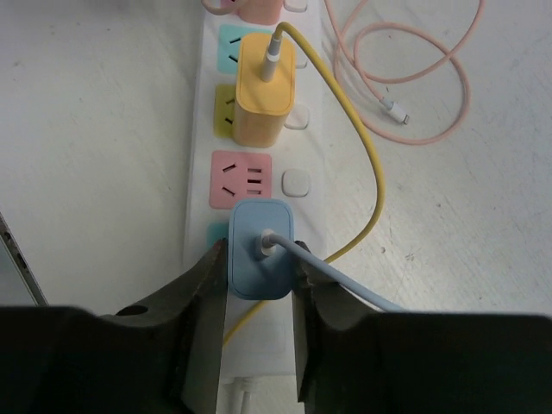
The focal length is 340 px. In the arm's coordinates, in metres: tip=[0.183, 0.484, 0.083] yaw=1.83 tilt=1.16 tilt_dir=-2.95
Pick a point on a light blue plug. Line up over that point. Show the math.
Light blue plug: at (255, 279)
Going straight down, the gripper lands at: (262, 249)
Offset right in the picture: about -0.004 m
Offset up in the picture: about -0.014 m
Picture right, in the arm's axes = (cos(yaw), sin(yaw)) = (cos(1.83), sin(1.83)) = (-0.256, 0.967)
Picture up, in the arm's axes = (-sin(yaw), cos(yaw)) = (-0.967, -0.256)
Move = offset right * picture right + offset up * picture up = -0.004 * (-0.256, 0.967) + (-0.014) * (-0.967, -0.256) = (0.015, 0.000) m
Goal = tip + move = (0.183, 0.484) + (0.015, 0.000) = (0.198, 0.484) m
Length of the move = sqrt(0.015^2 + 0.000^2) = 0.015 m
Lined up to begin with (within 0.02 m)? 0.015 < 0.02, so yes
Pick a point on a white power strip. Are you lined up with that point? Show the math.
White power strip: at (260, 351)
Going straight down, the gripper lands at: (262, 249)
Offset right in the picture: about 0.005 m
Offset up in the picture: about -0.047 m
Picture right, in the arm's axes = (cos(yaw), sin(yaw)) = (cos(1.83), sin(1.83)) = (-0.256, 0.967)
Picture up, in the arm's axes = (-sin(yaw), cos(yaw)) = (-0.967, -0.256)
Move = offset right * picture right + offset up * picture up = 0.005 * (-0.256, 0.967) + (-0.047) * (-0.967, -0.256) = (0.044, 0.017) m
Goal = tip + move = (0.183, 0.484) + (0.044, 0.017) = (0.227, 0.501) m
Length of the move = sqrt(0.044^2 + 0.017^2) = 0.047 m
Lined up (within 0.02 m)? 0.047 >= 0.02, so no
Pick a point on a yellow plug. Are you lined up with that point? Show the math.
Yellow plug: at (263, 107)
Going straight down, the gripper lands at: (262, 249)
Offset right in the picture: about -0.002 m
Offset up in the picture: about 0.065 m
Picture right, in the arm's axes = (cos(yaw), sin(yaw)) = (cos(1.83), sin(1.83)) = (-0.256, 0.967)
Picture up, in the arm's axes = (-sin(yaw), cos(yaw)) = (-0.967, -0.256)
Move = offset right * picture right + offset up * picture up = -0.002 * (-0.256, 0.967) + 0.065 * (-0.967, -0.256) = (-0.062, -0.019) m
Goal = tip + move = (0.183, 0.484) + (-0.062, -0.019) = (0.121, 0.465) m
Length of the move = sqrt((-0.062)^2 + (-0.019)^2) = 0.065 m
Lined up (within 0.02 m)? 0.065 >= 0.02, so no
